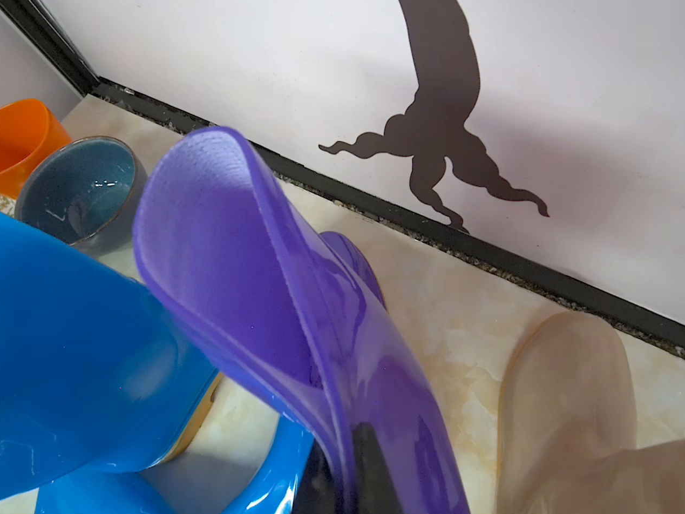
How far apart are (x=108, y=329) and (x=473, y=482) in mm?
294

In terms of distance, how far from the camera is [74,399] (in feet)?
0.703

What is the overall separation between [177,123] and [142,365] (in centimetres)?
37.8

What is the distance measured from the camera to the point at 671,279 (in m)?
0.327

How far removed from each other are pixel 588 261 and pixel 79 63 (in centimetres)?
74.9

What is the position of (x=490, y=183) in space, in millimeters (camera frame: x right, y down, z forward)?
(143, -67, 346)

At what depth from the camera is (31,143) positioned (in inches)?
19.17

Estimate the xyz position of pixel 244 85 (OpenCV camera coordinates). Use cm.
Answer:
(-11.3, -18.6, 41.6)

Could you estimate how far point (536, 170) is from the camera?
0.309 meters

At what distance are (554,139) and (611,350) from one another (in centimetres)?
16.2

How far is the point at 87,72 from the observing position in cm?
57.9

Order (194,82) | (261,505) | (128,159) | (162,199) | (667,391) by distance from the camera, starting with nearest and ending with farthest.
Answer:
(162,199), (261,505), (667,391), (128,159), (194,82)

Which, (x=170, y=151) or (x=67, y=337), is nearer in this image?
(x=170, y=151)

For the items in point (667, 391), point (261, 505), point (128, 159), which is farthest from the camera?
point (128, 159)

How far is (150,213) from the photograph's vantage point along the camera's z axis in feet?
0.358

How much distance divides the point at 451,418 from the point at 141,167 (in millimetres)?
401

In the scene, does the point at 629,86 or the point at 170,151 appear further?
the point at 629,86

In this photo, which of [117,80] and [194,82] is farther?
[117,80]

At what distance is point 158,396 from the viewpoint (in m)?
0.287

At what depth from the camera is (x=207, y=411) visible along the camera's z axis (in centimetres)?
35.4

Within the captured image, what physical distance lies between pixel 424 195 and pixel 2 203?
0.552 meters

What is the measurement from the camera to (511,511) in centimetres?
25.1

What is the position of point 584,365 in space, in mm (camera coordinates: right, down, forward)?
(189, 79, 285)
